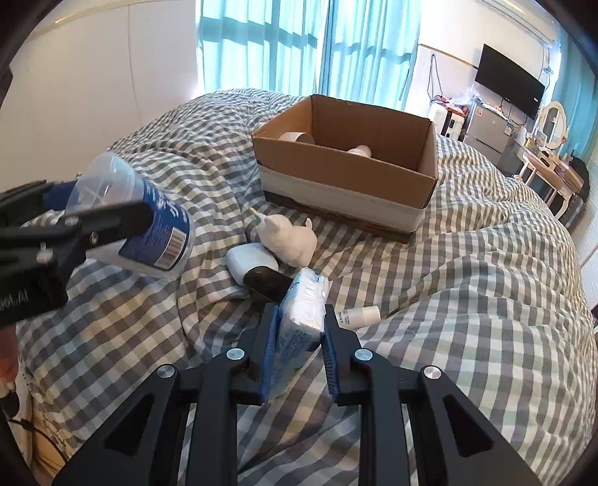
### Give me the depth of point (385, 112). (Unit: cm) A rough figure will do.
around 31 cm

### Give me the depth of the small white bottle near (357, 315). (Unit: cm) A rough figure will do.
around 20 cm

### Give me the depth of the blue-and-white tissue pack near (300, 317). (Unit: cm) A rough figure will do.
around 10 cm

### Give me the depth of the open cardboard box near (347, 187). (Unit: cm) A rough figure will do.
around 25 cm

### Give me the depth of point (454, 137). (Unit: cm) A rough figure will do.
around 137 cm

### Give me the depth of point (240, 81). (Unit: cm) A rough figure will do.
around 105 cm

